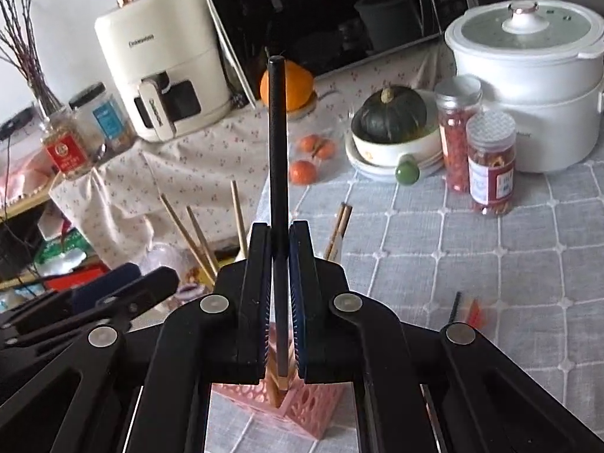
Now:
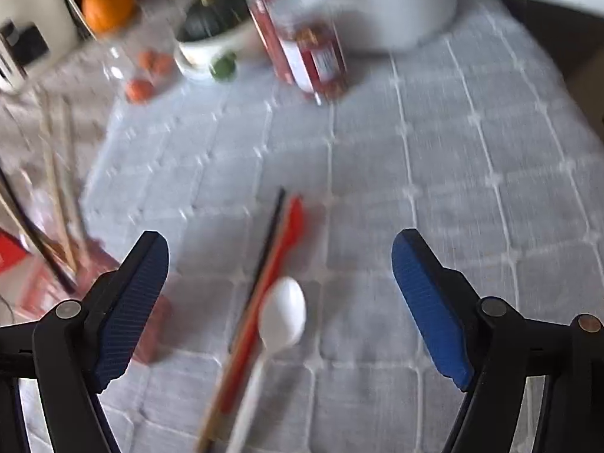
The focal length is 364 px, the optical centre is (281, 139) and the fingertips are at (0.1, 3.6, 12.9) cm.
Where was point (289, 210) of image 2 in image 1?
[467, 312]
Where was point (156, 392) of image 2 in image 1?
out of view
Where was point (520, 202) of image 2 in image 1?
out of view
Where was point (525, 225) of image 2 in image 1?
out of view
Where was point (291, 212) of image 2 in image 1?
[469, 314]
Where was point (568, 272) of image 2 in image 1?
out of view
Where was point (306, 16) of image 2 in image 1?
[498, 141]
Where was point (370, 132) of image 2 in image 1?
[532, 248]
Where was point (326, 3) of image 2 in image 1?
[514, 131]
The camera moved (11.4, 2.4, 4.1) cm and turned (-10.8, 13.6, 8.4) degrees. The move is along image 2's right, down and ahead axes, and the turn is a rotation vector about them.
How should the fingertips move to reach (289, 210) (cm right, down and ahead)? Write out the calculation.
Same point in image 1: (467, 312)
Lens distortion: too large to triangulate
Depth ≈ 29.9 cm
Right of the camera = (x - centre x) * depth / focal length = (289 - 281) * 29.9 / 364 = 0.7 cm
Down from the camera = (y - centre y) * depth / focal length = (210 - 139) * 29.9 / 364 = 5.8 cm
Offset = (right, down, depth) - fingertips = (0.7, 5.8, 29.9) - (0.1, 3.6, 12.9) = (0.6, 2.2, 17.0) cm
Would the fingertips close on that exact spot? no
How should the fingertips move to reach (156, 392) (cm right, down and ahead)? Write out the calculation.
Same point in image 1: out of view, so can't triangulate
Depth ≈ 22.7 cm
Right of the camera ≈ -10.0 cm
Down from the camera ≈ 20.3 cm
Offset = (right, down, depth) - fingertips = (-10.0, 20.3, 22.7) - (0.1, 3.6, 12.9) = (-10.1, 16.7, 9.8) cm
Would the fingertips close on that exact spot? no
